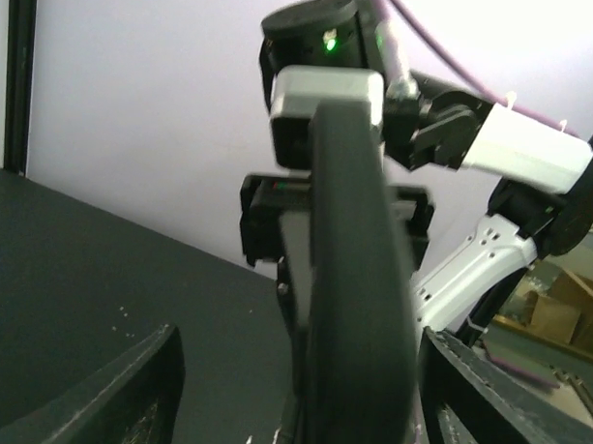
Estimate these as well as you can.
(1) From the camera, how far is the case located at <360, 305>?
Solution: approximately 0.077 m
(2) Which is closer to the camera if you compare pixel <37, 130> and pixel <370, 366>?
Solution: pixel <370, 366>
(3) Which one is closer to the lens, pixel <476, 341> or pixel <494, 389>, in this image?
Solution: pixel <494, 389>
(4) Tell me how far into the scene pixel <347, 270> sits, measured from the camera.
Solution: approximately 0.082 m
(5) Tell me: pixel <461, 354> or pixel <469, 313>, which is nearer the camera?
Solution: pixel <461, 354>
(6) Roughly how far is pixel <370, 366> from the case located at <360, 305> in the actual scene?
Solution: approximately 0.012 m
